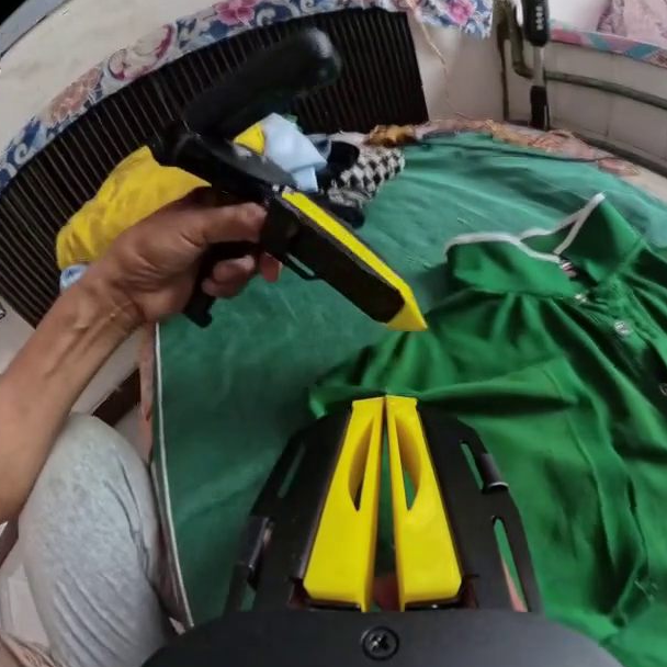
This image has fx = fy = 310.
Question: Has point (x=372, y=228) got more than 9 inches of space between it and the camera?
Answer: Yes.

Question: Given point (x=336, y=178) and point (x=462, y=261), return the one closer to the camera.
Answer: Point (x=462, y=261).

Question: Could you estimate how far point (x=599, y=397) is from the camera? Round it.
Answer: Approximately 7 inches.

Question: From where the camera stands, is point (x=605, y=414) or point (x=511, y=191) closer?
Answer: Point (x=605, y=414).

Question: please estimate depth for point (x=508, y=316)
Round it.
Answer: Approximately 10 inches.

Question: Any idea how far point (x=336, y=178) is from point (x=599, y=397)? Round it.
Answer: Approximately 19 inches.

